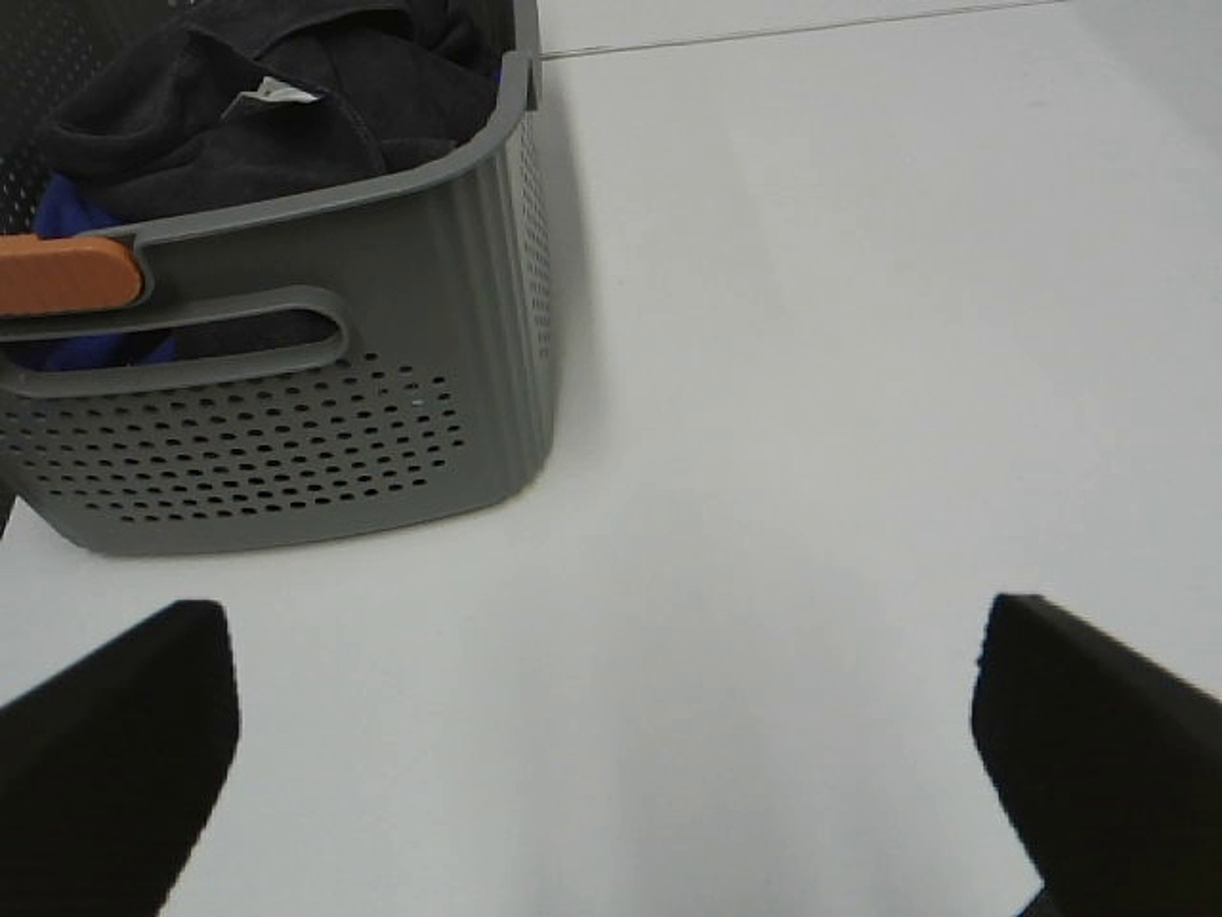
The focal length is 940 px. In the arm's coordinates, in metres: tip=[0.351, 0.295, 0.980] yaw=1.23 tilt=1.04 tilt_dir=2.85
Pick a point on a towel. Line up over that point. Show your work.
Towel: pixel (230, 106)
Spot straight below the gripper: below the picture
Gap right in the picture ≈ -0.180 m
Gap up in the picture ≈ 0.331 m
Picture right, in the arm's axes = (cos(yaw), sin(yaw)) = (cos(1.23), sin(1.23)) = (0.334, 0.942)
Picture up, in the arm's axes = (-sin(yaw), cos(yaw)) = (-0.942, 0.334)
Move = gap right × picture right + gap up × picture up = -0.180 × (0.334, 0.942) + 0.331 × (-0.942, 0.334) = (-0.372, -0.059) m
Target = tip + move = (0.351, 0.295) + (-0.372, -0.059) = (-0.021, 0.236) m
Distance to move = √((-0.372)² + (-0.059)²) = 0.377 m
Already lined up (within 0.02 m)? 0.377 ≥ 0.02, so no
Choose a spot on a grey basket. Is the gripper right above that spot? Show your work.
Grey basket: pixel (289, 442)
Spot straight below the gripper: below the picture
Gap right in the picture ≈ -0.136 m
Gap up in the picture ≈ 0.172 m
Picture right, in the arm's axes = (cos(yaw), sin(yaw)) = (cos(1.23), sin(1.23)) = (0.334, 0.942)
Picture up, in the arm's axes = (-sin(yaw), cos(yaw)) = (-0.942, 0.334)
Move = gap right × picture right + gap up × picture up = -0.136 × (0.334, 0.942) + 0.172 × (-0.942, 0.334) = (-0.207, -0.071) m
Target = tip + move = (0.351, 0.295) + (-0.207, -0.071) = (0.144, 0.224) m
Distance to move = √((-0.207)² + (-0.071)²) = 0.219 m
Lined up (within 0.02 m)? 0.219 ≥ 0.02, so no
